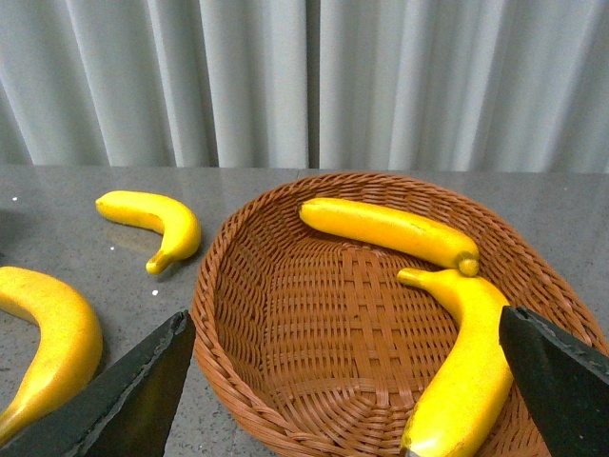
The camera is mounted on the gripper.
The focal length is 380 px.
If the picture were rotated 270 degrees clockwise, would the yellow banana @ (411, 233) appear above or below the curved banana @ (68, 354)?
above
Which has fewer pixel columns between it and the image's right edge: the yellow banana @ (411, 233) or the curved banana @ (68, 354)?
the yellow banana
